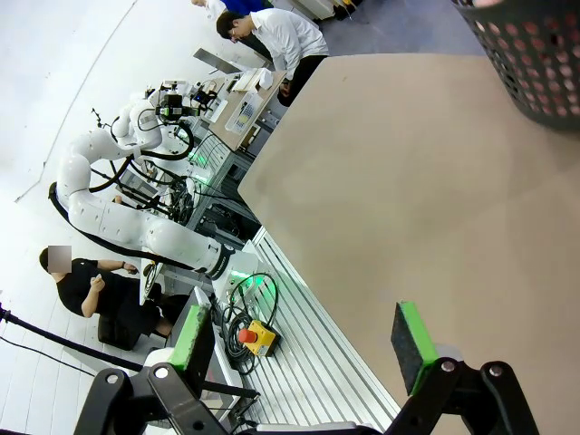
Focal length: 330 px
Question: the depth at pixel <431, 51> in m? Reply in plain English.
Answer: Approximately 2.0 meters.

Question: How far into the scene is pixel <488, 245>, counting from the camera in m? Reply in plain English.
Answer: Approximately 0.4 meters.

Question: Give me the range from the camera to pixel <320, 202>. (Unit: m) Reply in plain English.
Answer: The depth is 0.8 meters.

